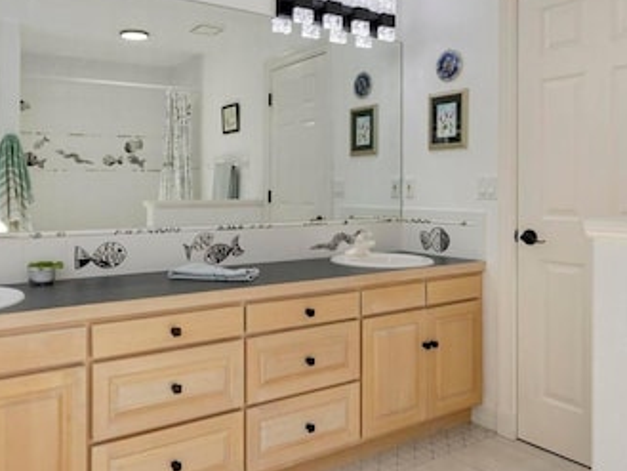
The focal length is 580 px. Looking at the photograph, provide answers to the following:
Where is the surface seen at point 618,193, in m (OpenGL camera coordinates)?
(1.22, 0.17, -2.38)

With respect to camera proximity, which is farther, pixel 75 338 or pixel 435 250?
pixel 435 250

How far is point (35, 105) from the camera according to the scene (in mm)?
2167

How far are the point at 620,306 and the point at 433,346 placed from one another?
1.22 m

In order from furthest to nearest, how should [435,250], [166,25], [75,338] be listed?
[435,250]
[166,25]
[75,338]

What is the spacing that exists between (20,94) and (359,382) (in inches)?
69.4

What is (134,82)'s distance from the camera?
2.38 metres

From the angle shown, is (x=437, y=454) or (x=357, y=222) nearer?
(x=437, y=454)

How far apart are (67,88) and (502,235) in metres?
2.04

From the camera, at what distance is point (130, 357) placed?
1822 millimetres

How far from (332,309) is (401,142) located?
131cm

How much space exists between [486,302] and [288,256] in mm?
994

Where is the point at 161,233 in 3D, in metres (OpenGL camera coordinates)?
(-0.67, 0.01, -2.47)

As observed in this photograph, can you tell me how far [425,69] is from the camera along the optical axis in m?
3.11

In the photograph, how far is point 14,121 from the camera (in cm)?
213

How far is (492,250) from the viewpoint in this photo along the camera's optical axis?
284 centimetres

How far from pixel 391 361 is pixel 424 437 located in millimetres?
529

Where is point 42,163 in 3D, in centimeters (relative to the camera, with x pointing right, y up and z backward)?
(-106, 28, -219)

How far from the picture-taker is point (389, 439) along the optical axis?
8.60 feet

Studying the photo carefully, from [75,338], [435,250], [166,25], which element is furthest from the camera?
[435,250]

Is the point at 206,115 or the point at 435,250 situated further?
the point at 435,250

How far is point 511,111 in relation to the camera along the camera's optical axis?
2715 mm

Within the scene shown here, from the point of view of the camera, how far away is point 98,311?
1.75 meters
